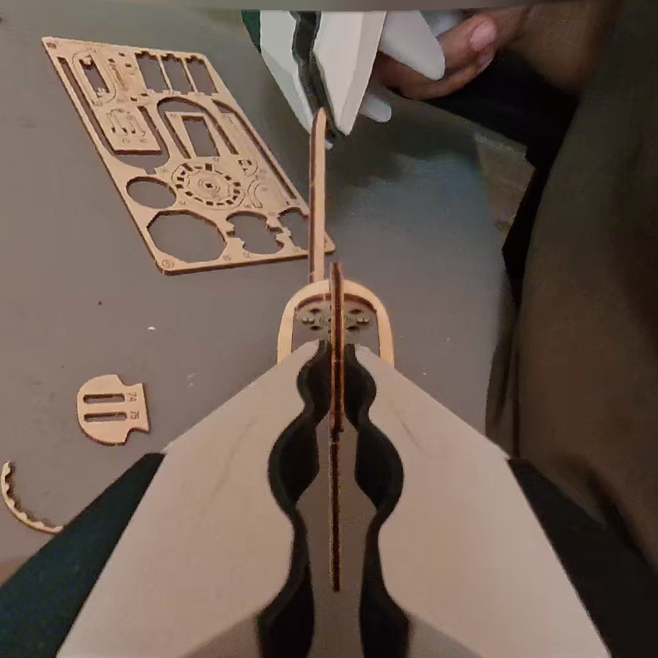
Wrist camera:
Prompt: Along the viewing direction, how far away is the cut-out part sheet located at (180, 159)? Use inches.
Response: 11.8 inches

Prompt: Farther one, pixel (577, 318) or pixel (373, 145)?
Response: pixel (373, 145)

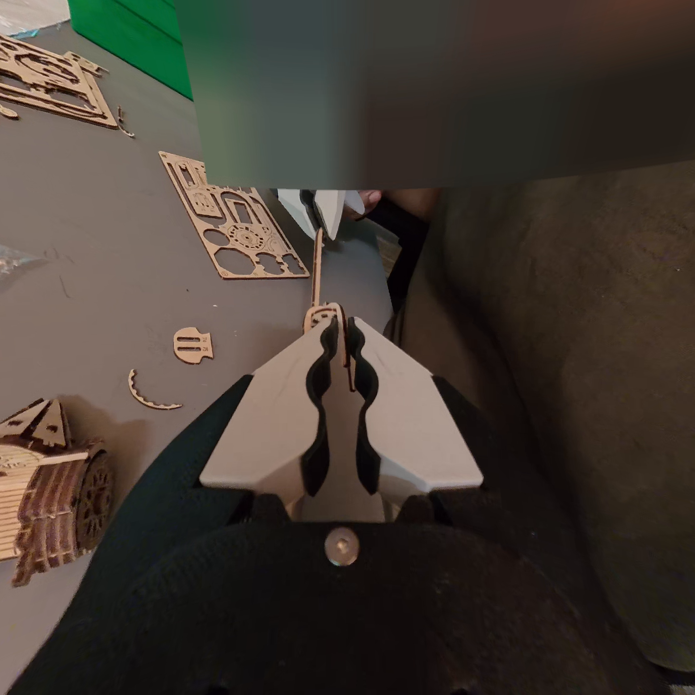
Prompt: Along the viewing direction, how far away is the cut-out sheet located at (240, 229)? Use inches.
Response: 11.0 inches

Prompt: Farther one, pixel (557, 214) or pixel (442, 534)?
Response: pixel (557, 214)

